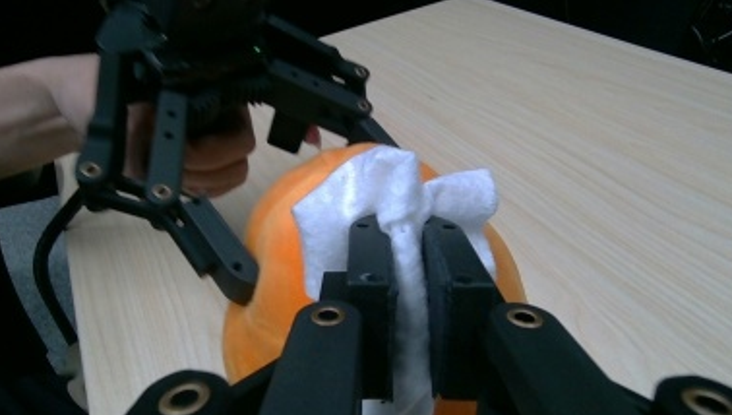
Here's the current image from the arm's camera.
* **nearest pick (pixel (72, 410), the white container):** no white container in this image
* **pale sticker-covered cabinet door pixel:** not in frame
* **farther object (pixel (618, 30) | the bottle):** bottle not found
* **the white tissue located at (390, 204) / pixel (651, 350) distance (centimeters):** 20.2
